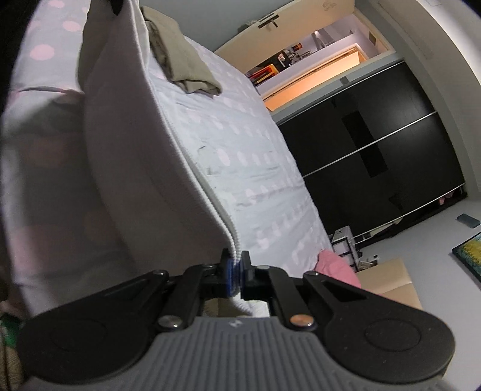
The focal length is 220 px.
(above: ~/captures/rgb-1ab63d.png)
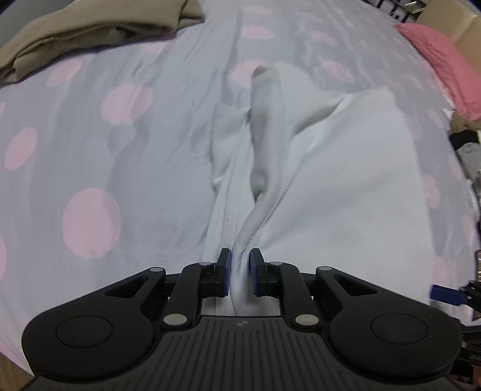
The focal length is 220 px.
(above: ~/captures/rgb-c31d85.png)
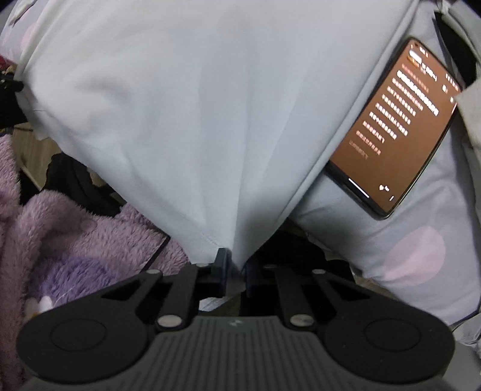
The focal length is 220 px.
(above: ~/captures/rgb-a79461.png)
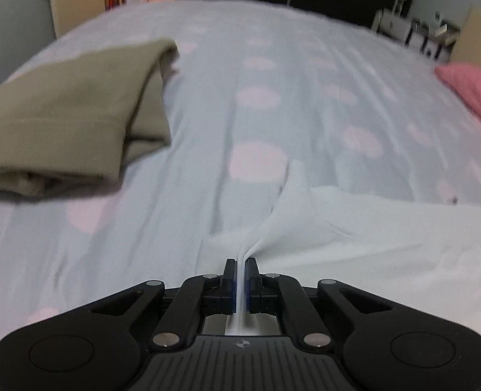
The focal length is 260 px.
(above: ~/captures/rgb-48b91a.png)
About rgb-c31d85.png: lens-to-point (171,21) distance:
0.3 metres
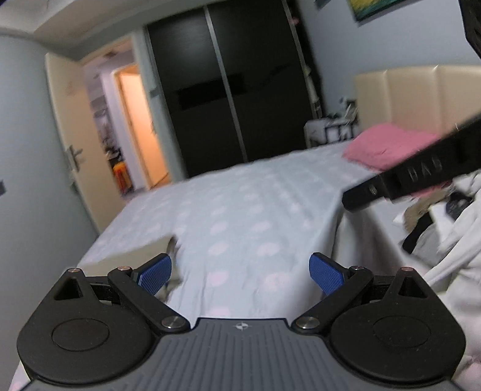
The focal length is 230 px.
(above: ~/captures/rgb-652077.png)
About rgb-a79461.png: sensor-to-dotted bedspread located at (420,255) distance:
0.2 metres
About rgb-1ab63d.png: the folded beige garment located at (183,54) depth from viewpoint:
0.7 metres
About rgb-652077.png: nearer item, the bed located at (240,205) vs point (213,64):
the bed located at (240,205)
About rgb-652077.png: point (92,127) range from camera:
2.2 metres
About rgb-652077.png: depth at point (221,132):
2.5 metres
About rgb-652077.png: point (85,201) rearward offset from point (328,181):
0.8 metres
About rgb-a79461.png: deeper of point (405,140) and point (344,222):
point (344,222)
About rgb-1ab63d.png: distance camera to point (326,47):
3.1 metres
